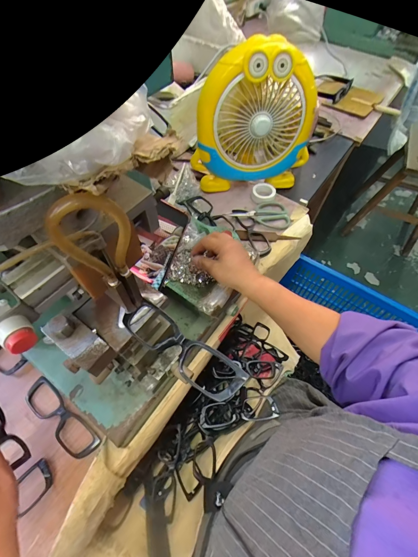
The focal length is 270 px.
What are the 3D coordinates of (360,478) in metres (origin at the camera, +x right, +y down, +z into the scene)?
(0.106, 0.140, 0.189)

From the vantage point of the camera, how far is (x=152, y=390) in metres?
0.368

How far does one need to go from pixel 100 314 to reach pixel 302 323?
27.3cm

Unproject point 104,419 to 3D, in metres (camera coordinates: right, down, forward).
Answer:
(-0.140, 0.190, 0.363)

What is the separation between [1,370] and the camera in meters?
0.437

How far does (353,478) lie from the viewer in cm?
19.1

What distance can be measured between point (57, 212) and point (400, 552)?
277 millimetres

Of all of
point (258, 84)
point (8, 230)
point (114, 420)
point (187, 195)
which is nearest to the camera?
point (8, 230)

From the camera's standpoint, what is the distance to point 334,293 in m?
1.024

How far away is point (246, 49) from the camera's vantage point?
0.455 m

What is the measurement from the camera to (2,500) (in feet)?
0.775

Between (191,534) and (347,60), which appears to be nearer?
(191,534)

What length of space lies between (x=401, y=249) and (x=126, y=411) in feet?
5.849

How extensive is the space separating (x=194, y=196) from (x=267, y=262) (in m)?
0.236

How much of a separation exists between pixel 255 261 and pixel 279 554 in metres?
0.361

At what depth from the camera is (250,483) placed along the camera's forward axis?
0.859ft

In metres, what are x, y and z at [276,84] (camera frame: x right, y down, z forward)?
(0.121, -0.347, 0.483)

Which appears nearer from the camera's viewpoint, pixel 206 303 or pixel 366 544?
pixel 366 544

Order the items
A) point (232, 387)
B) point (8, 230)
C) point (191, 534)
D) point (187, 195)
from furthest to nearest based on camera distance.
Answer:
point (187, 195) > point (191, 534) > point (232, 387) > point (8, 230)

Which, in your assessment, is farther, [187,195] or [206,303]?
[187,195]

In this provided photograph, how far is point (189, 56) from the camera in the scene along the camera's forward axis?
2.699 ft

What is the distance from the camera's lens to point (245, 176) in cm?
65.0

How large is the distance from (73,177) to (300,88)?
523 millimetres
